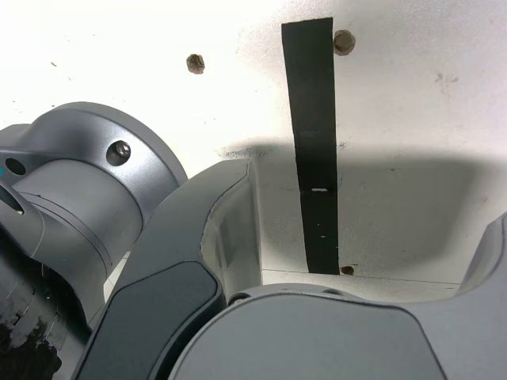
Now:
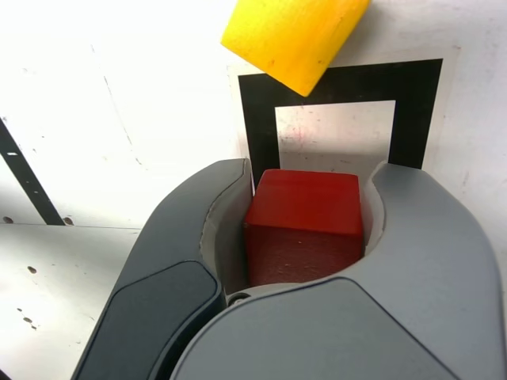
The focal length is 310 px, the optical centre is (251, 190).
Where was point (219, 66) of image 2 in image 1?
out of view
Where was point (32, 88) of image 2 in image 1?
[430, 103]
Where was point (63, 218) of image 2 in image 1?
[342, 268]
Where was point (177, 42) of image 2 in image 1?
out of view
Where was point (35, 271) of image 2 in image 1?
hidden
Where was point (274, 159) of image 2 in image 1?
out of view
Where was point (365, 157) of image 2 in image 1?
out of view
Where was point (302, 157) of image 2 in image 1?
out of view
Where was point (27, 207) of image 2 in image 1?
[292, 252]
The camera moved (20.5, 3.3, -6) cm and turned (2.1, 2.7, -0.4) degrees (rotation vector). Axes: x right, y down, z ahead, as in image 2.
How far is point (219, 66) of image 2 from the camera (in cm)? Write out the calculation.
Match in image 1: out of view, so can't triangulate
Estimated depth ≈ 16.2 cm
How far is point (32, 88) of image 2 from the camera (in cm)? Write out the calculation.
Match in image 1: (430, 103)
Lens distortion: small
Corrected for the turn = (430, 103) rotated by (-2.1, -2.7, 0.4) degrees = (410, 118)
Parallax in x = 410 - 32 = 378 px
Pixels from centre = 410 - 251 = 159 px
Depth = (focal length · move right - pixels from centre · move ahead) / parallax = (310 · 20.5 - 159 · (-6)) / 378 = (6355 - (-954)) / 378 = 7309 / 378 = 19.3 cm
